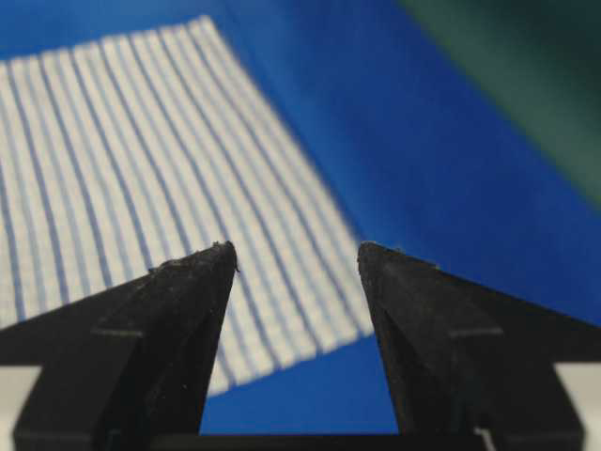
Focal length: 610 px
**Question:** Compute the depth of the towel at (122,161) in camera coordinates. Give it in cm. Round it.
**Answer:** About 46 cm.

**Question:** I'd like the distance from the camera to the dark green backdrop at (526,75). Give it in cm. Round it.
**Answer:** About 50 cm.

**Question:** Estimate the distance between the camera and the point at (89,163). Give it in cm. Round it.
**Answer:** About 46 cm.

